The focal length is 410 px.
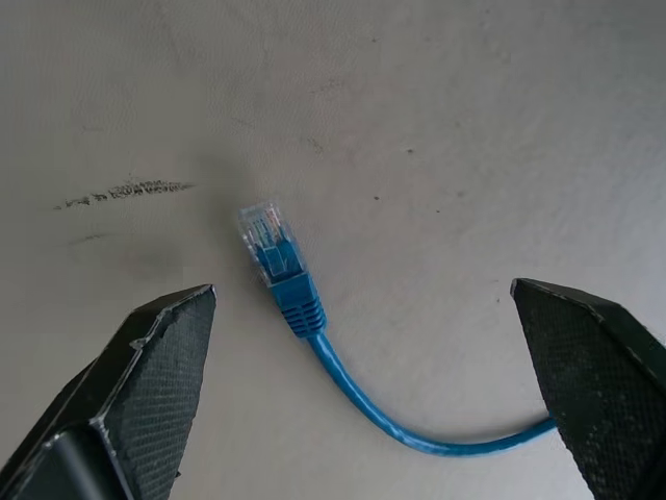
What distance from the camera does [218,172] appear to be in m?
0.111

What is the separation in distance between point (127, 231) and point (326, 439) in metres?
0.091

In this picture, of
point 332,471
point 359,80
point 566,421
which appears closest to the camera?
point 566,421

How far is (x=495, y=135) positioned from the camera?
12.1cm

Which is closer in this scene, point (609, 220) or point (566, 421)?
point (566, 421)

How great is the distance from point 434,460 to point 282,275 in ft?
0.312

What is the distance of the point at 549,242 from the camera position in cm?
13.7

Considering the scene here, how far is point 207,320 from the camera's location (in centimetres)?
9.6

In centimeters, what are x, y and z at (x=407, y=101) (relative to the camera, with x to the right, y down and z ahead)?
(2.2, -4.1, 11.3)

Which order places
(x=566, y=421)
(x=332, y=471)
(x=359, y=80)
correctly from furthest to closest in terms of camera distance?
1. (x=332, y=471)
2. (x=359, y=80)
3. (x=566, y=421)

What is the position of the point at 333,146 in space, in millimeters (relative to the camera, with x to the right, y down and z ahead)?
(2, -29, 114)

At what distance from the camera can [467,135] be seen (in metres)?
0.119

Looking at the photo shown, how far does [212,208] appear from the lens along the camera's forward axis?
0.373 ft

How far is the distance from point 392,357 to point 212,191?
77 millimetres

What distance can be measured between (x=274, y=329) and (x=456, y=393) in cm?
7.0

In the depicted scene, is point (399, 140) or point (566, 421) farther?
point (399, 140)

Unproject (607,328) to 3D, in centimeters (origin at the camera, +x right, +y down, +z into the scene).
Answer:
(4.7, 1.3, 6.8)

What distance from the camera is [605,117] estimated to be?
0.127 meters

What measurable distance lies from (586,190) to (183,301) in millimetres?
129

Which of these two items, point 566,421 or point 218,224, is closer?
point 566,421

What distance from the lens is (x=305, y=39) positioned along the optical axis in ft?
0.344

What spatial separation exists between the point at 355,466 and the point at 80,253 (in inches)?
4.41

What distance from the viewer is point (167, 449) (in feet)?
0.234
